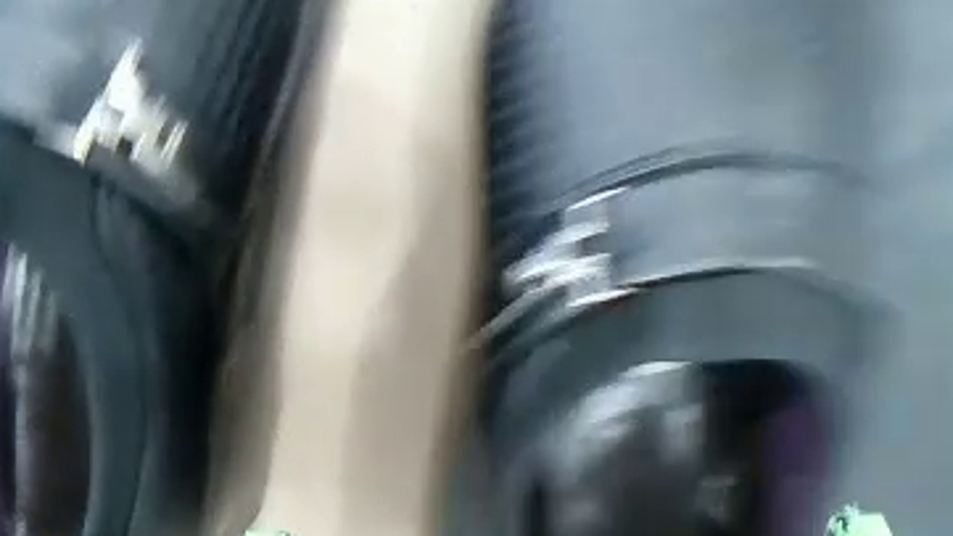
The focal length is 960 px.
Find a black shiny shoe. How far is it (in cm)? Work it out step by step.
Position in the image: (682, 64)
Opposite edges: (489, 219), (861, 231)
Apparent span = sqrt((861 - 489)**2 + (231 - 219)**2) = 372 px
True span ~ 7.8 cm
Distance from the camera = focal length * true span / apparent span = 960 * 7.8 / 372 = 20.1 cm
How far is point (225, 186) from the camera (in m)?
0.202
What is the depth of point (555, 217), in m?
0.187
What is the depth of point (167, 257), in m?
0.188
